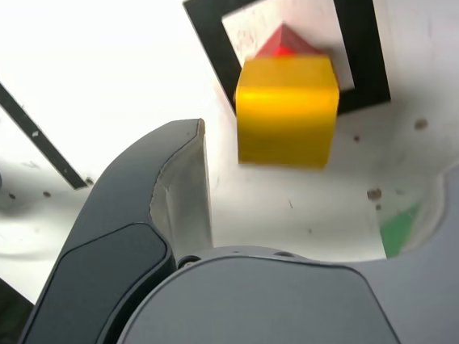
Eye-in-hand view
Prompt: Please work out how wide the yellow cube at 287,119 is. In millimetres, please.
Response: 39

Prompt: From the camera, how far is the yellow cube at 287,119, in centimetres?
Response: 12.8

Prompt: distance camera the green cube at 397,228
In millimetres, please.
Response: 252

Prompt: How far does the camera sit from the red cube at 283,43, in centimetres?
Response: 16.0

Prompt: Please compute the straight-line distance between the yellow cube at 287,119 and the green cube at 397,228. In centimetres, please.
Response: 19.1

